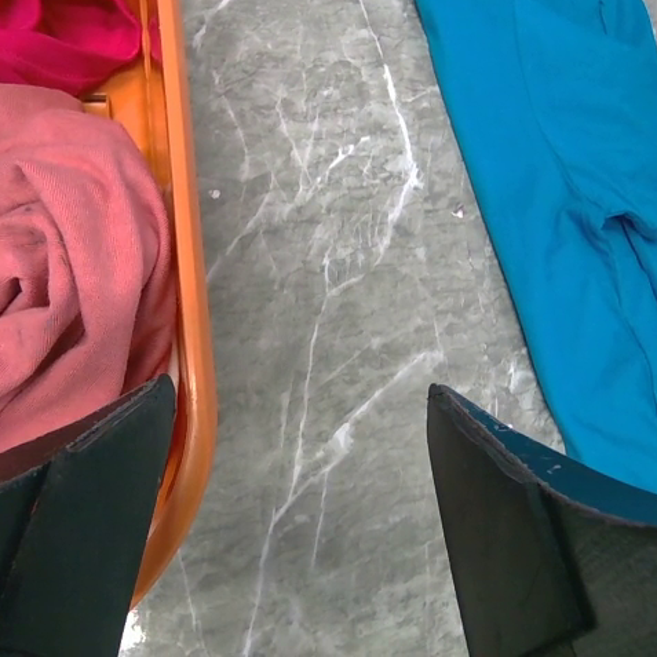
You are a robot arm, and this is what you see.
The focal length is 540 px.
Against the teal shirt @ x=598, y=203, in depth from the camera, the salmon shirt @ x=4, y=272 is closer.
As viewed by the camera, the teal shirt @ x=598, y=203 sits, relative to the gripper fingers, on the right.
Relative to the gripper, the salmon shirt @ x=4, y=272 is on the left.
